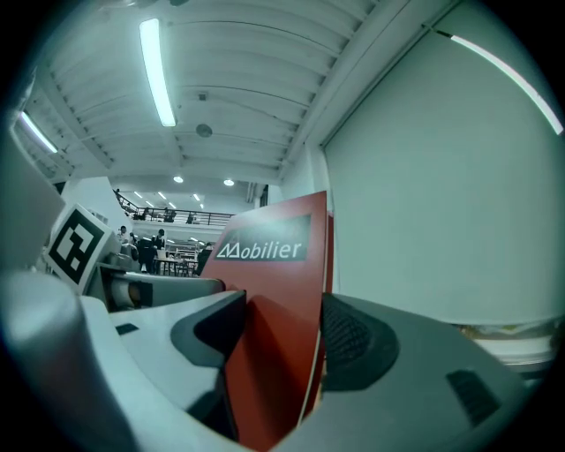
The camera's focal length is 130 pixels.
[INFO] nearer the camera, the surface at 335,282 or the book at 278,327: the book at 278,327
